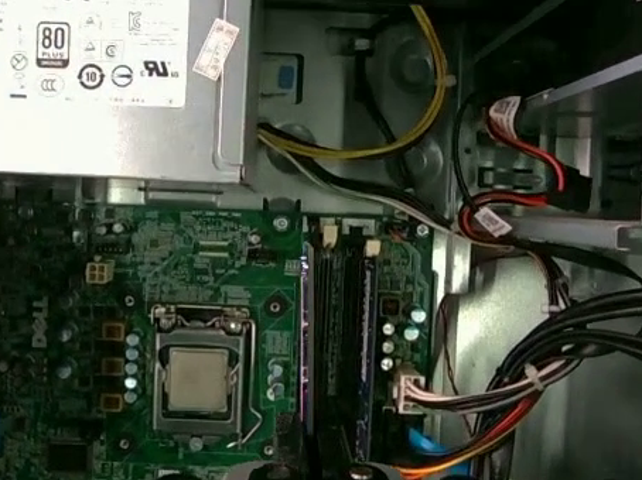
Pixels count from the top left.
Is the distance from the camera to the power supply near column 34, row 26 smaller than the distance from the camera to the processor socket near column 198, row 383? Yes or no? Yes.
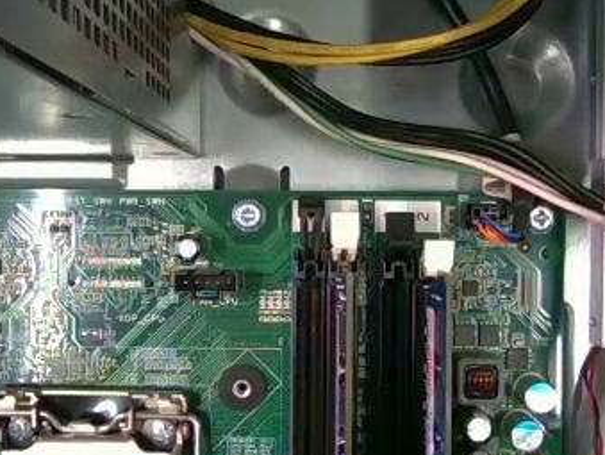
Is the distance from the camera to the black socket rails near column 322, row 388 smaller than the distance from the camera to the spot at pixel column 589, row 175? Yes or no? Yes.
